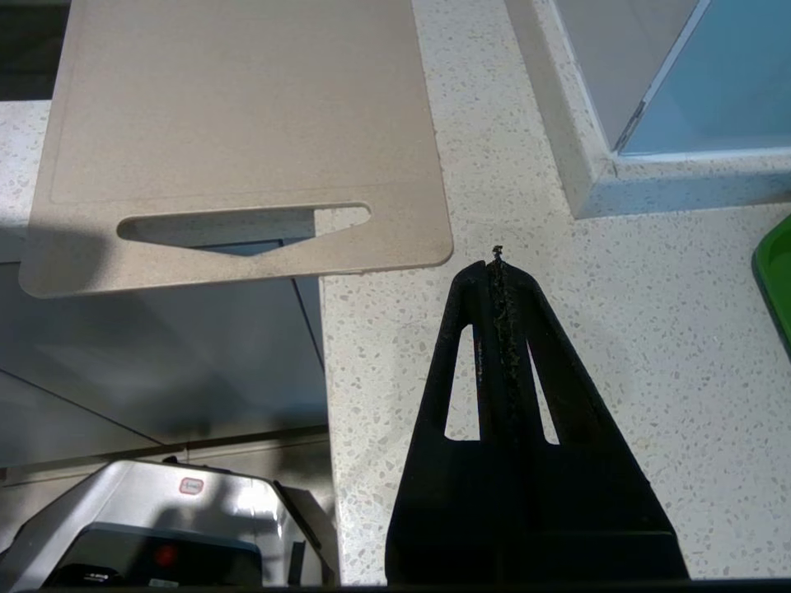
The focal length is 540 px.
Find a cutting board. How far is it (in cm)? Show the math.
Pixel: (242, 123)
Edges: (43, 150), (431, 119)
Apparent size = sqrt((431 - 43)^2 + (150 - 119)^2) = 389 px
Physical size: about 24.6 cm
Distance = focal length * physical size / apparent size = 540 * 24.6 / 389 = 34.1 cm
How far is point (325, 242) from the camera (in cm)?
33.3
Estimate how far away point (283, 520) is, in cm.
89.7
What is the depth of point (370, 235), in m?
0.338
